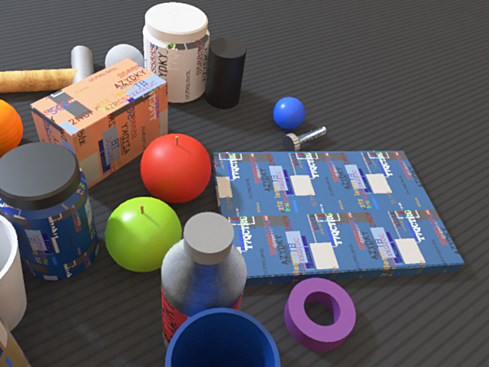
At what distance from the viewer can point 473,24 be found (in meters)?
0.844

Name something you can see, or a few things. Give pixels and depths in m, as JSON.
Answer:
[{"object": "bottle", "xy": [201, 272], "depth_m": 0.266}, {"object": "bolt", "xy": [295, 142], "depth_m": 0.512}]

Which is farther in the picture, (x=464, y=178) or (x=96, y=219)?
(x=464, y=178)

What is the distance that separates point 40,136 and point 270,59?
0.363m

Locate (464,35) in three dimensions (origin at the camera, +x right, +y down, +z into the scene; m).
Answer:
(0.405, -0.273, 0.805)

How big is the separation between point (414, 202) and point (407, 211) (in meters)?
0.017

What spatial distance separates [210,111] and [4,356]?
0.374 meters

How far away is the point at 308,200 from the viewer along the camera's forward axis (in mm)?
461

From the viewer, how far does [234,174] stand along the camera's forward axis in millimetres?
473

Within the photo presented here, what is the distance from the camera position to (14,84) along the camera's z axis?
0.522 metres

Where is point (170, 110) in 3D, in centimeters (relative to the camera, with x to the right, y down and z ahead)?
(-9.4, -9.3, 55.4)

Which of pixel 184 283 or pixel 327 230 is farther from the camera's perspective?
pixel 327 230

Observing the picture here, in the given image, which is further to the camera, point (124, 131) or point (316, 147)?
point (316, 147)

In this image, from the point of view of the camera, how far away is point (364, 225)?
0.448 meters

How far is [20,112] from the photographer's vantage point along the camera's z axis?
1.696ft

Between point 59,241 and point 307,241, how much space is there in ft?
0.728

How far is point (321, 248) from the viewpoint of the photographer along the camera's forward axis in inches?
16.57

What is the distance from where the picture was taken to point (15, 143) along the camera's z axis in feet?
1.487
